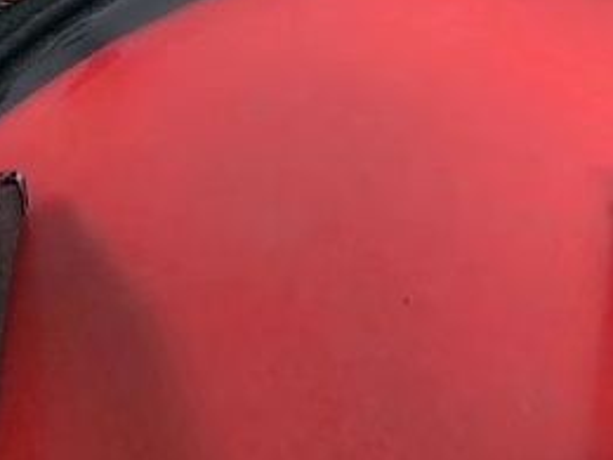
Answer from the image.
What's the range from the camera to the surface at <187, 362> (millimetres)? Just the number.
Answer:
98
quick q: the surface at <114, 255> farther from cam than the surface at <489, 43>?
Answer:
no
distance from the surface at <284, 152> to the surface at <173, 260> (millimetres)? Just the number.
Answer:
20
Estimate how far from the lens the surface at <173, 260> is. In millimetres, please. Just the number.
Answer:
103
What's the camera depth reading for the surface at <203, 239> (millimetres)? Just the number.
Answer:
105
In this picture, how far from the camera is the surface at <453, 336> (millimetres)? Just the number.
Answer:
102
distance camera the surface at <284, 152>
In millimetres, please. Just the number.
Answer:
112
